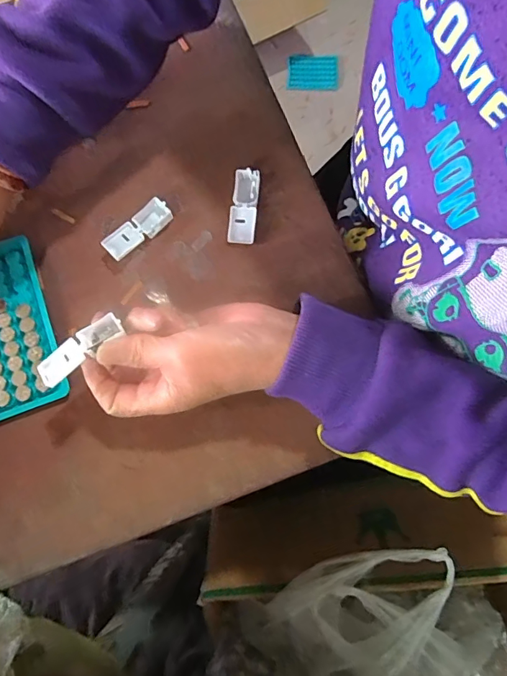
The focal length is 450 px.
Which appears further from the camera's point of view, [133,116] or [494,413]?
[133,116]

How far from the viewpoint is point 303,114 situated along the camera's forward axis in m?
1.155

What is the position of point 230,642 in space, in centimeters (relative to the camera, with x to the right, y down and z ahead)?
(-3.0, 38.7, 57.7)

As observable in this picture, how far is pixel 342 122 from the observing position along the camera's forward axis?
44.49 inches

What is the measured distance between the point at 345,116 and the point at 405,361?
1.052 meters

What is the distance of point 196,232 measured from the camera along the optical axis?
0.347 m

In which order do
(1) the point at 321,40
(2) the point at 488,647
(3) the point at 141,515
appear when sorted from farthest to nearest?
(1) the point at 321,40, (2) the point at 488,647, (3) the point at 141,515

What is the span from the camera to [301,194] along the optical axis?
35.1cm

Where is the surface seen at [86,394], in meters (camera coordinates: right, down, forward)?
(-0.123, 0.041, 0.335)

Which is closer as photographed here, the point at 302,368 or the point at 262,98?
the point at 302,368

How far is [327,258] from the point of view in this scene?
1.108 ft

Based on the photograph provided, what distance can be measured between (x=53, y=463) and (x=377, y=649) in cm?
37.1

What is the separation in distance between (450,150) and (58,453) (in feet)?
1.031

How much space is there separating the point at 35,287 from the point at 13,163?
0.334 ft

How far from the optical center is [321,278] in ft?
1.100

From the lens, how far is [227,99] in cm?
37.4

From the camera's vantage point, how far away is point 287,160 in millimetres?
355

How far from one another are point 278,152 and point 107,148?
138mm

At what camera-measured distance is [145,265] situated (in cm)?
34.9

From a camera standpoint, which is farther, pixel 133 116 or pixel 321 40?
pixel 321 40

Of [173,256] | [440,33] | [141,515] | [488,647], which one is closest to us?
[440,33]

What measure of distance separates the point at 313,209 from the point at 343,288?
67mm

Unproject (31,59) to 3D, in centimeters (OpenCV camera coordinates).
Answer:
(-12.7, -15.9, 26.0)
